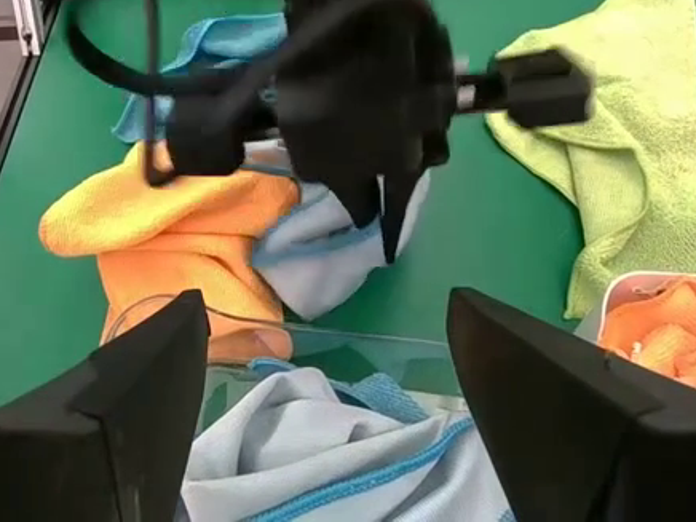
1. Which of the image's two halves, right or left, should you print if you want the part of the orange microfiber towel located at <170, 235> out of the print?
right
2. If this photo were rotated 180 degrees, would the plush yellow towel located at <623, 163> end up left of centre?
yes
